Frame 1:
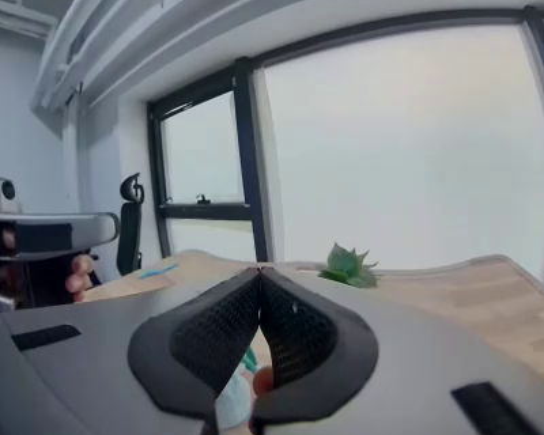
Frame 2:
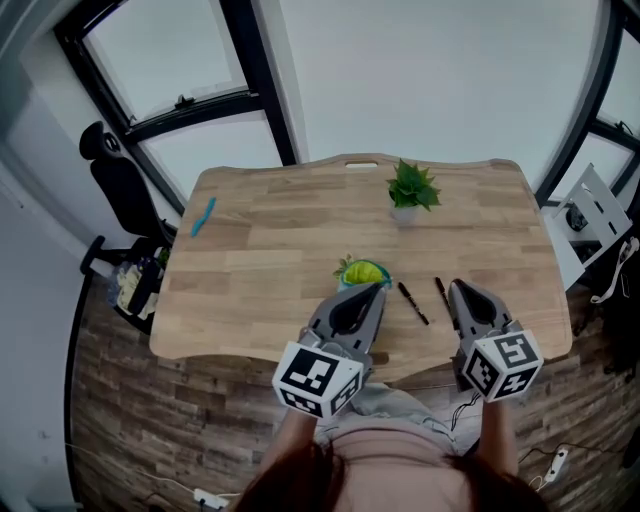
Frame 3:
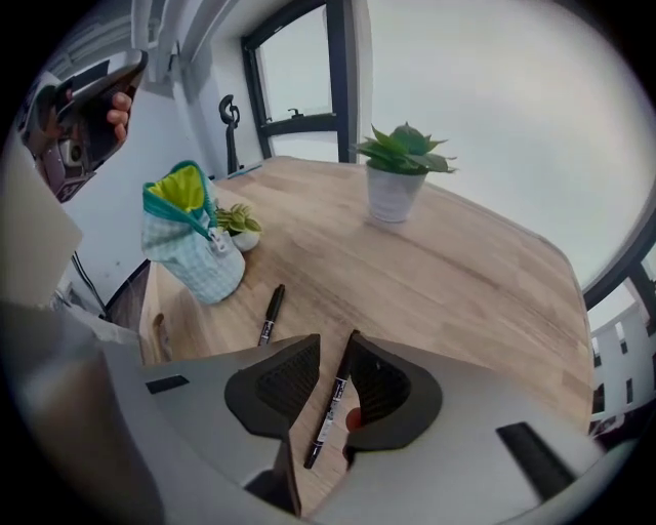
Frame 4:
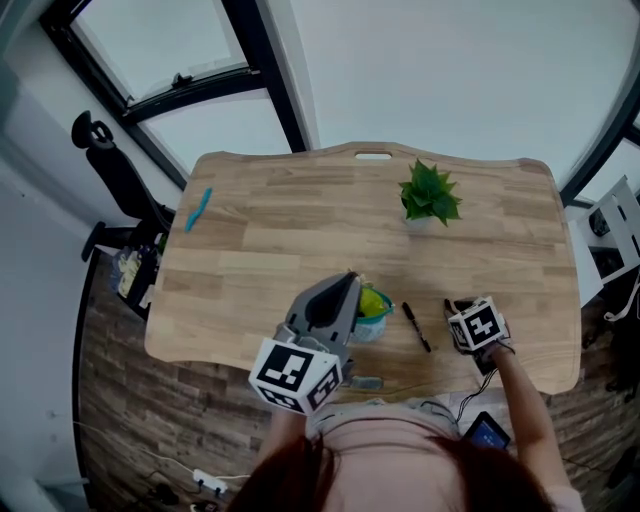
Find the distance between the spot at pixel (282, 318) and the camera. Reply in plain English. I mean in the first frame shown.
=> The z-distance from the camera to the spot at pixel (282, 318) is 104 mm.
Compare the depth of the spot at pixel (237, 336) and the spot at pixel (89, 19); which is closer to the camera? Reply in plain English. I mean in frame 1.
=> Of the spot at pixel (237, 336) and the spot at pixel (89, 19), the lower depth value goes to the spot at pixel (237, 336).
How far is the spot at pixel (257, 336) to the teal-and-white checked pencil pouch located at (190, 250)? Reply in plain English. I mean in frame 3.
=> The segment joining the spot at pixel (257, 336) and the teal-and-white checked pencil pouch located at (190, 250) has a length of 121 mm.
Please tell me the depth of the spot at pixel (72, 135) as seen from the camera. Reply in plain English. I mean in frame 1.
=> The camera's distance to the spot at pixel (72, 135) comes out to 1272 mm.
